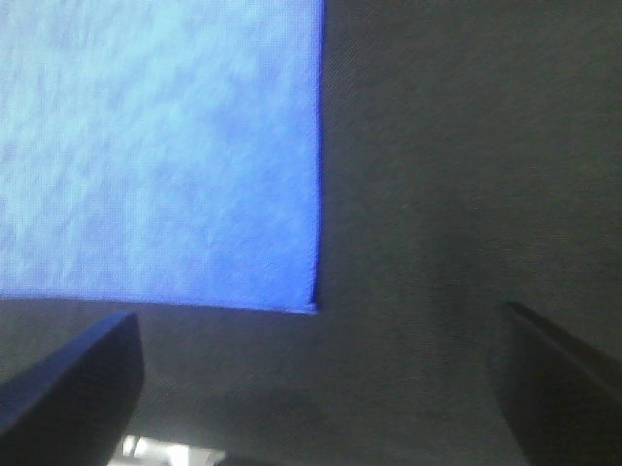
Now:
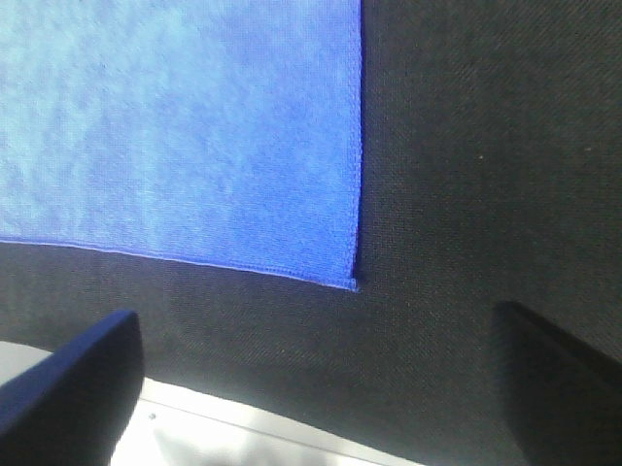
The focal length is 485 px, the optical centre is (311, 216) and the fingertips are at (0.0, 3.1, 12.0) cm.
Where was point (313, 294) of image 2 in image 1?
[278, 322]
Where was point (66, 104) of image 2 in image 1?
[70, 171]
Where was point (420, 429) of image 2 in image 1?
[366, 437]
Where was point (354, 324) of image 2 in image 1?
[312, 345]
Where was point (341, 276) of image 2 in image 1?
[303, 302]
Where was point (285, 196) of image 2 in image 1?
[257, 242]
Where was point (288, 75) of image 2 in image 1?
[263, 149]
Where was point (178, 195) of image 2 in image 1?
[164, 244]
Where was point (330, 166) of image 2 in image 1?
[294, 216]
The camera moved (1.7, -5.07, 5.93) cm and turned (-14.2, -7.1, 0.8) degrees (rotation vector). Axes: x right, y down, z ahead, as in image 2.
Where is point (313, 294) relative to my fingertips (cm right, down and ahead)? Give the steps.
Match in image 1: (278, 322)
Lens distortion: small
Corrected for the turn = (278, 322) rotated by (14.2, 7.1, -0.8) degrees = (339, 200)
Parallax in y = 200 - 294 = -94 px
Pixels from centre = 200 - 216 = -16 px
Depth = (focal length × move down - pixels from centre × move ahead) / parallax = (485 × (-5.07) - (-16) × 5.93) / (-94) = (-2458.95 - (-94.88)) / (-94) = -2364.07 / (-94) = 25.1 cm
Right of the camera = (x - centre x) × depth / focal length = (313 - 311) × 25.1 / 485 = 0.1 cm
Down from the camera = (y - centre y) × depth / focal length = (294 - 216) × 25.1 / 485 = 4.0 cm
From the fingertips = (right, down, depth) - fingertips = (0.1, 4.0, 25.1) - (0.0, 3.1, 12.0) = (0.1, 0.9, 13.1) cm
Between the fingers? no
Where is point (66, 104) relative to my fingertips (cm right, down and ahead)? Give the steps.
Match in image 1: (70, 171)
Lens distortion: small
Corrected for the turn = (70, 171) rotated by (14.2, 7.1, -0.8) degrees = (129, 53)
Parallax in x = 129 - 66 = 63 px
Pixels from centre = 129 - 311 = -182 px
Depth = (focal length × move right - pixels from centre × move ahead) / parallax = (485 × 1.7 - (-182) × 5.93) / 63 = (824.5 - (-1079.26)) / 63 = 1903.76 / 63 = 30.2 cm
Right of the camera ≈ -15.0 cm
Down from the camera ≈ -6.9 cm
From the fingertips = (right, down, depth) - fingertips = (-15.0, -6.9, 30.2) - (0.0, 3.1, 12.0) = (-15.0, -10.0, 18.2) cm
Between the fingers? no
